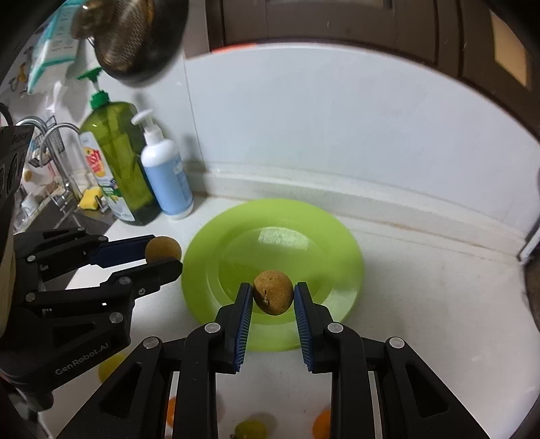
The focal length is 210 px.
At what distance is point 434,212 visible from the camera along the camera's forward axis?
0.254 metres

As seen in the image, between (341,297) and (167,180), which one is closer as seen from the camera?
(341,297)

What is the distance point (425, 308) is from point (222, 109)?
38.5cm

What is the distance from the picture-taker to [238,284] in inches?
9.33

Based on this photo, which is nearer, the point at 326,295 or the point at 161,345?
the point at 161,345

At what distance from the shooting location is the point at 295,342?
0.175 m

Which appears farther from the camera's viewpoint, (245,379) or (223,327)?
(245,379)

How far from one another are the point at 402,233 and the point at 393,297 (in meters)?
0.119

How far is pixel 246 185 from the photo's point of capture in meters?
0.332

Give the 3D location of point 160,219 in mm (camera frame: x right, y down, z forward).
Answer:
(-200, -24, 333)

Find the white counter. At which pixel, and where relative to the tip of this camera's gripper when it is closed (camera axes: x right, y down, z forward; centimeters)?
[438,304], offset (21.7, 5.8, 6.7)

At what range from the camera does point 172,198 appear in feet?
0.963

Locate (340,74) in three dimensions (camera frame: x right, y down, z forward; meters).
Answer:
(0.079, -0.187, 0.184)

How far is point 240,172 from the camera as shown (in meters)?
0.332

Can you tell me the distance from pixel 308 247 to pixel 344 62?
0.788ft

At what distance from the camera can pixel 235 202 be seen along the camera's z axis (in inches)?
13.88

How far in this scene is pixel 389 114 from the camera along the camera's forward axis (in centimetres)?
19.8

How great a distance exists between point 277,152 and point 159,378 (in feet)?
0.970
